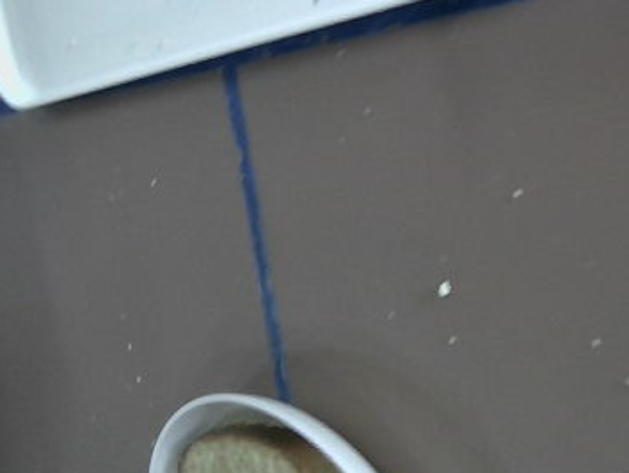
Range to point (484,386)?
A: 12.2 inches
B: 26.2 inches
A

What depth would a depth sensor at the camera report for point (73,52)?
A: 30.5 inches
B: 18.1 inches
B

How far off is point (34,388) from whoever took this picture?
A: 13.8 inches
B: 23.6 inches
B

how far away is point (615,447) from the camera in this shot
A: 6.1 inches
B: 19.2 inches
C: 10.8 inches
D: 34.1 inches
C

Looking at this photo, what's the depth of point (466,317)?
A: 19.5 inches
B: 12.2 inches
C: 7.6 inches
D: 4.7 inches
B

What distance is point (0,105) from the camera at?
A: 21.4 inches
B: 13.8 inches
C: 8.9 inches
A

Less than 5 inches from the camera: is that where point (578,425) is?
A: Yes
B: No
B

